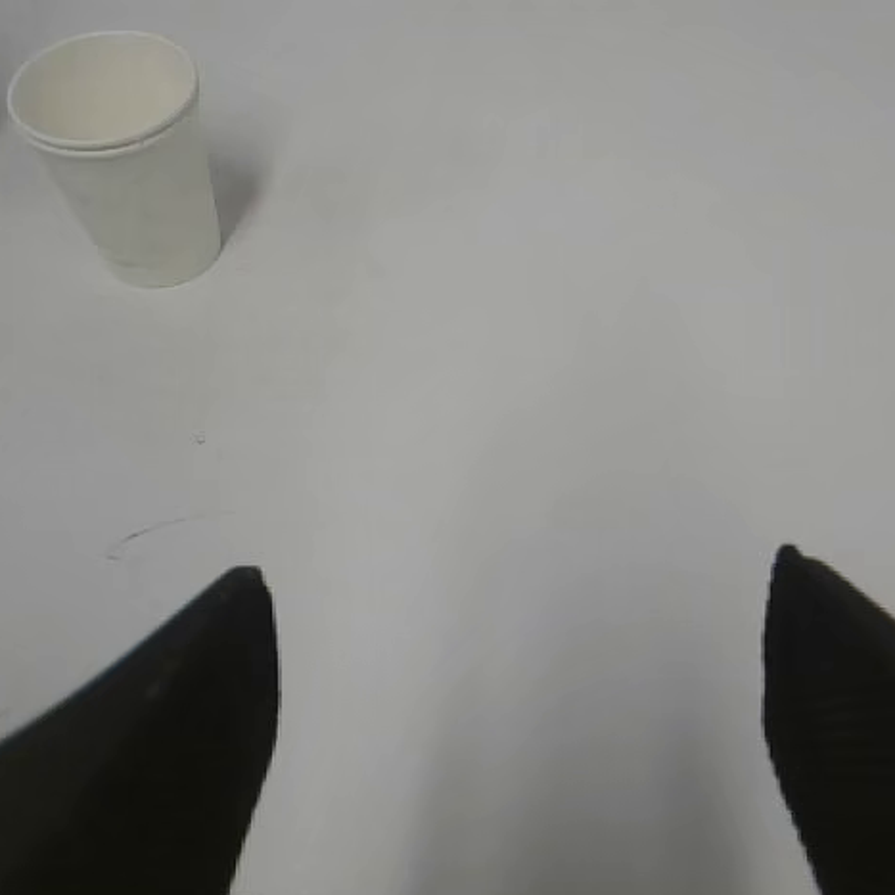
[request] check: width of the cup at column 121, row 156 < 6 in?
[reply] yes
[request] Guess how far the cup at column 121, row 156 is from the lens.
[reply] 14.5 in
